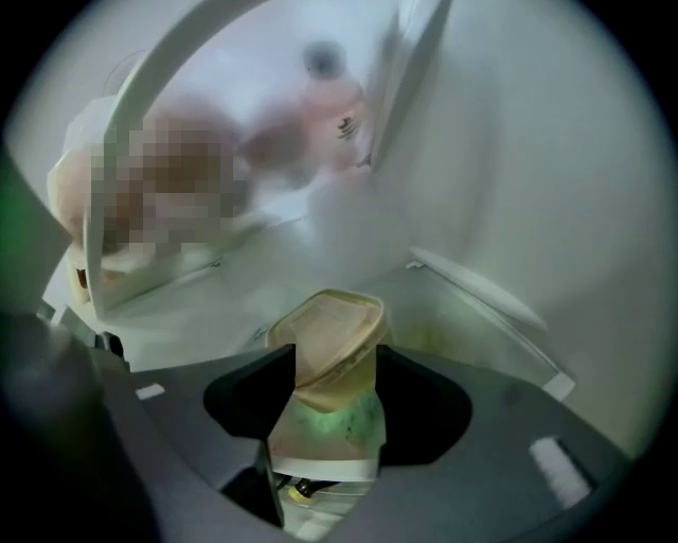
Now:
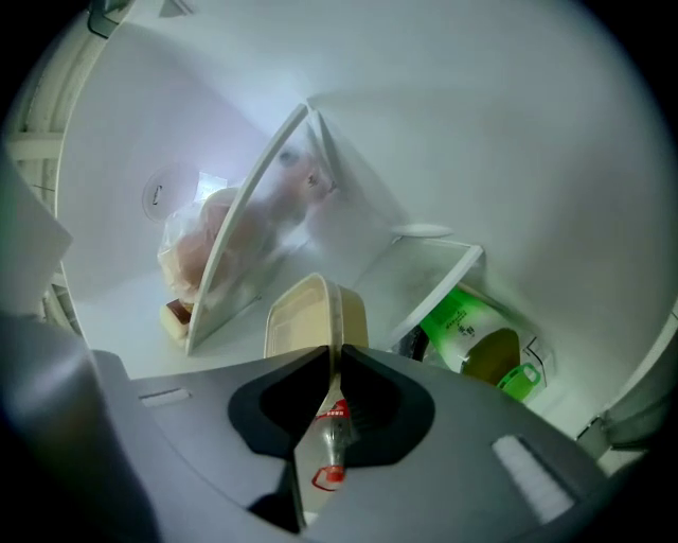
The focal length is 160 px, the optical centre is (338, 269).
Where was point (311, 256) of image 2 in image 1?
[304, 240]
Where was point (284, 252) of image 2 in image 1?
[261, 222]
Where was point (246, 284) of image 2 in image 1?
[191, 247]
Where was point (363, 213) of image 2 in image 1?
[388, 214]
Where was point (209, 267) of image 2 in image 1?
[94, 219]
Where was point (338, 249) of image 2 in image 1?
[336, 245]
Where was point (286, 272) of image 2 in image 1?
[260, 245]
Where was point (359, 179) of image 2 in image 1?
[427, 160]
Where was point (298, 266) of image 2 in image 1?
[276, 245]
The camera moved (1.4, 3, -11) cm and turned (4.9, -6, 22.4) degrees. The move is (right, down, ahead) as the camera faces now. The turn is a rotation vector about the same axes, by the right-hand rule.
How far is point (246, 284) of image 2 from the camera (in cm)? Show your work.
Same point in image 1: (191, 247)
Lens distortion: too large to triangulate
Depth by eye ≈ 30.2 cm
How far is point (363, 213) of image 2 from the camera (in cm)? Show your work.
Same point in image 1: (388, 214)
Lens distortion: small
Corrected for the turn = (388, 214) rotated by (-4.9, 6, -22.4) degrees = (382, 209)
Parallax in x = 382 − 363 = 19 px
Pixels from centre = 382 − 338 = 44 px
Depth = (focal length × move right − pixels from centre × move ahead) ÷ parallax = (160 × 1.4 − 44 × (-11)) ÷ 19 = (224 − (-484)) ÷ 19 = 708 ÷ 19 = 37.3 cm
